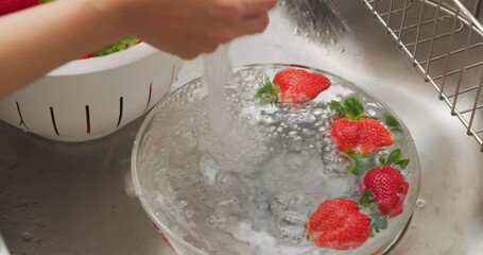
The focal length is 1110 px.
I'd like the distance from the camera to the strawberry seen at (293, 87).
Roughly 0.840 metres.
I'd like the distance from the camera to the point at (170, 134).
Roughly 0.817 metres.
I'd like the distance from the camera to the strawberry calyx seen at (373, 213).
Roughly 0.753 metres.
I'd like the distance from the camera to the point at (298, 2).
Roughly 0.968 metres.
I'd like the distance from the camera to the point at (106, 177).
Roughly 0.834 metres.
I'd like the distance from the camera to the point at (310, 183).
Roughly 0.788 metres.
